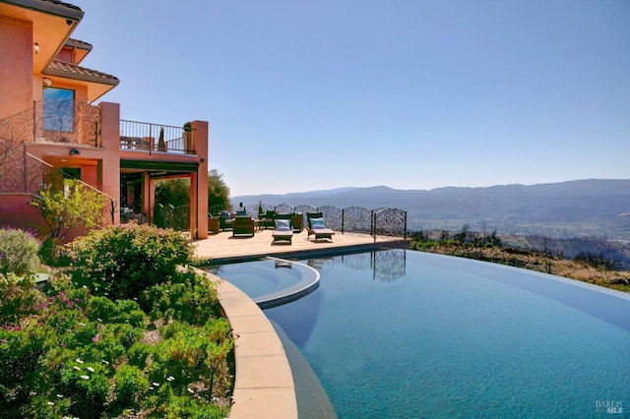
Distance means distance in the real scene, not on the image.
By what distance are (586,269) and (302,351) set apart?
477 inches

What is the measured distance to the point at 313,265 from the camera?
454 inches

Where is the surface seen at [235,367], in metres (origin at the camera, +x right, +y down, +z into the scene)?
(-0.74, 1.47, 3.45)

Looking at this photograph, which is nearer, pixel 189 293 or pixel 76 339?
pixel 76 339

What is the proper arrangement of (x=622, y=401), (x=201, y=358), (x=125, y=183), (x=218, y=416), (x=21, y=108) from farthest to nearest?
(x=125, y=183) > (x=21, y=108) > (x=622, y=401) > (x=201, y=358) > (x=218, y=416)

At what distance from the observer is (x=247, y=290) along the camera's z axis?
307 inches

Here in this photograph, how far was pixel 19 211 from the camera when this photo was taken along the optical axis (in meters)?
8.51

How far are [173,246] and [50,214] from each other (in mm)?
4337

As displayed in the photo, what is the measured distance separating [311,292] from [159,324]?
3891mm

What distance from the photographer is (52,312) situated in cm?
421

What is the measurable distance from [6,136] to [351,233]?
539 inches

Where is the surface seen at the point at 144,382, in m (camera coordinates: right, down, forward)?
(-1.31, 1.32, 2.85)

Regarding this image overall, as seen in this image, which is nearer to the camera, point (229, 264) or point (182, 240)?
point (182, 240)

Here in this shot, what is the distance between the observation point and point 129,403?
281 centimetres

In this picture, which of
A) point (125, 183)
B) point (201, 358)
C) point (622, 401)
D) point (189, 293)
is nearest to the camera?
point (201, 358)

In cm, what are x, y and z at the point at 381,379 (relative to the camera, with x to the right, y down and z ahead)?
(78, 198, 434)

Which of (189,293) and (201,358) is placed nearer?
(201,358)

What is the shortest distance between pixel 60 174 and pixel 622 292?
1384cm

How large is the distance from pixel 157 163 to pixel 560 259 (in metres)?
16.1

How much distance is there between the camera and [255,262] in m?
11.0

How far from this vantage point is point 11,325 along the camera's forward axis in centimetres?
378

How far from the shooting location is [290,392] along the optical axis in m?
2.98

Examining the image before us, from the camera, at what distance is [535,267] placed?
1292cm
